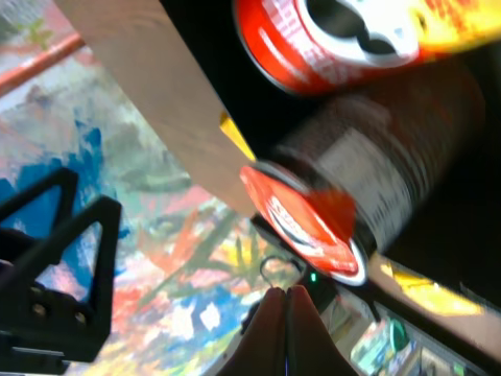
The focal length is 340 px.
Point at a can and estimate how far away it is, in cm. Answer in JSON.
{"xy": [339, 186], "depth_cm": 12.1}
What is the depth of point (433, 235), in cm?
16.5
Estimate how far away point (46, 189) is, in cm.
24.8
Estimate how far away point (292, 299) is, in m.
0.082
